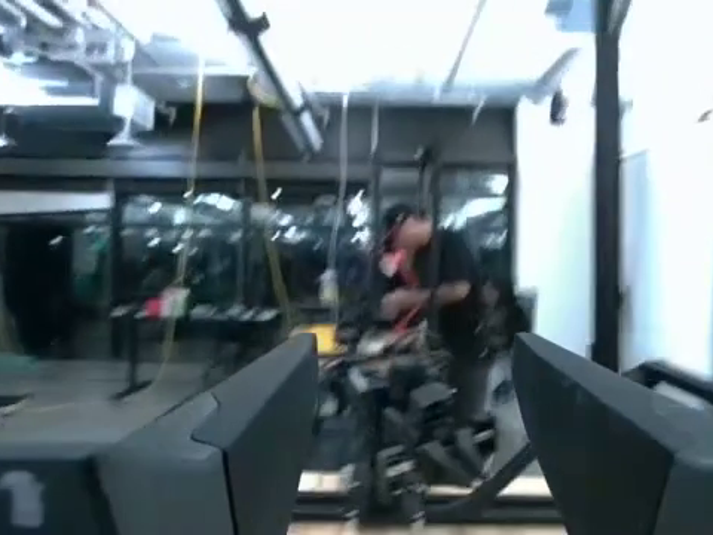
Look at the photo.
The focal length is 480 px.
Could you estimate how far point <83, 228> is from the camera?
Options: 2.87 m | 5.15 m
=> 5.15 m
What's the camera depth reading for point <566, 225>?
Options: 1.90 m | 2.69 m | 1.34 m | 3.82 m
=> 3.82 m
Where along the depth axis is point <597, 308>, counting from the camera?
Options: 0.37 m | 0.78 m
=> 0.78 m
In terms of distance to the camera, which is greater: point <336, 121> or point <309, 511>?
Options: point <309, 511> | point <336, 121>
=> point <336, 121>
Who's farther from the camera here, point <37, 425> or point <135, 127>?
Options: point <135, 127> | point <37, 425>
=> point <135, 127>
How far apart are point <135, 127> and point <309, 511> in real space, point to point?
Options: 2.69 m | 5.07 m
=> 5.07 m
